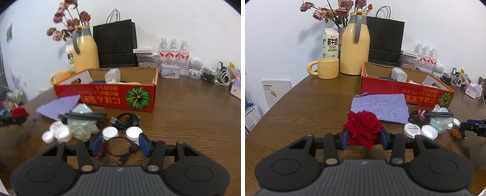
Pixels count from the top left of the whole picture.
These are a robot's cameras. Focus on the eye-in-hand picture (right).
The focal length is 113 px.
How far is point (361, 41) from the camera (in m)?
0.446
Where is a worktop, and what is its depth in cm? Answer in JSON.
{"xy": [305, 105], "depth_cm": 27.0}
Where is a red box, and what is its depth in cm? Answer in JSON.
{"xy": [395, 90], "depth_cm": 30.1}
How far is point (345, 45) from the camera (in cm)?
46.1
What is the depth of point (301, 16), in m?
0.548
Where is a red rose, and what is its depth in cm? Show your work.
Location: (364, 127)
Edges: (358, 145), (367, 111)
Apparent span = sqrt((367 - 358)^2 + (145 - 111)^2) = 35 px
Actual span ≈ 4.4 cm
Distance from the camera = focal length * actual span / apparent span = 113 * 4.4 / 35 = 14.2 cm
